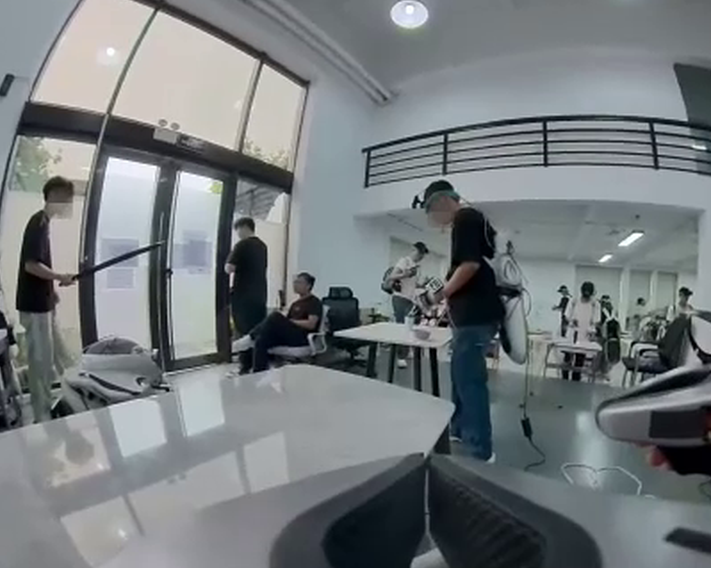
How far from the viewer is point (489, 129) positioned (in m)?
3.699

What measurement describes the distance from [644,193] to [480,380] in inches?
140.00

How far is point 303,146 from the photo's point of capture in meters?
4.354

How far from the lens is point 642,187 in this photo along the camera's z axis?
2.209 metres

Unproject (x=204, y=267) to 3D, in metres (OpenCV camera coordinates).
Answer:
(-1.967, -0.240, 3.465)

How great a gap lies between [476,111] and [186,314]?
5.208 metres

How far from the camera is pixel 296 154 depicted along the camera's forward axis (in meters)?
4.456

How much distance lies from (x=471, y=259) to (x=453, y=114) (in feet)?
13.166

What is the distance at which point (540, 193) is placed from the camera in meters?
3.069

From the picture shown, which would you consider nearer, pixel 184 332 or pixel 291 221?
pixel 184 332

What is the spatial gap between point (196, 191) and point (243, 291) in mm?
1515

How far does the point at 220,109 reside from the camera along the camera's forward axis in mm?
3465

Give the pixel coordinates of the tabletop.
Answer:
[123, 458]

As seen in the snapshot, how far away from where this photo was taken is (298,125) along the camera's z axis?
175.95 inches

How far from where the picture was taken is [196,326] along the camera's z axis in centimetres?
339.3

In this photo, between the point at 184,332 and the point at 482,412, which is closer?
the point at 482,412

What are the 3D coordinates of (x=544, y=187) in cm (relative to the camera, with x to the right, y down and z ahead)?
(248.1, -142.3, 304.2)
